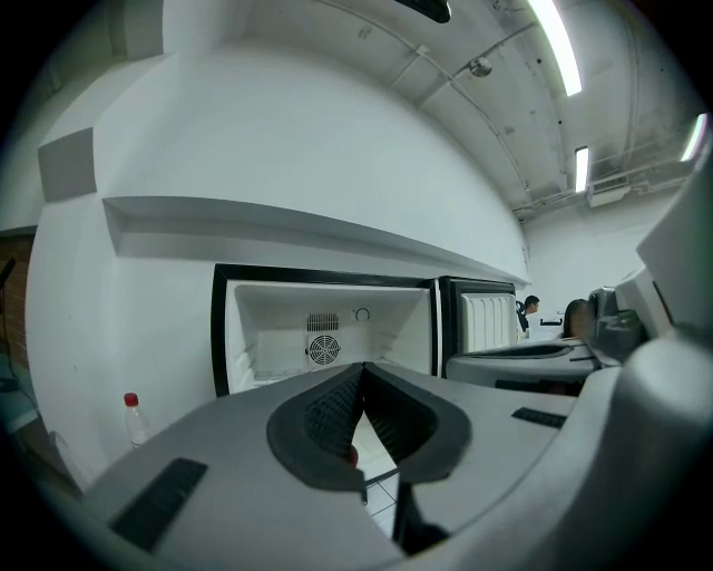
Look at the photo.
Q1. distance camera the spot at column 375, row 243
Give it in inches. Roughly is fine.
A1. ~30 inches

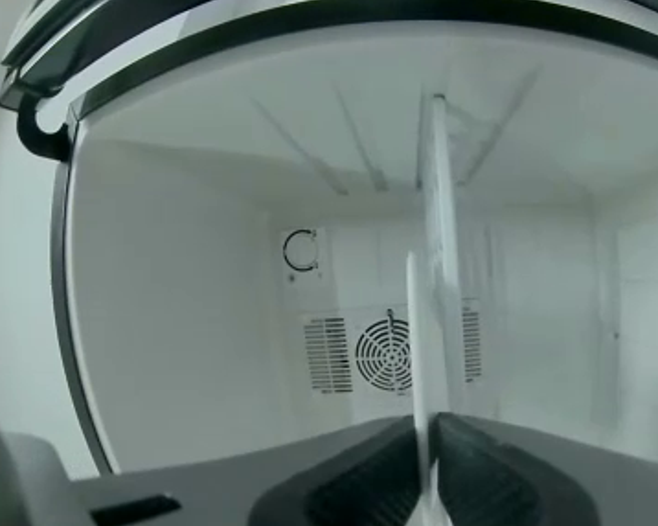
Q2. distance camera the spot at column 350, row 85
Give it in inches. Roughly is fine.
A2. ~5 inches

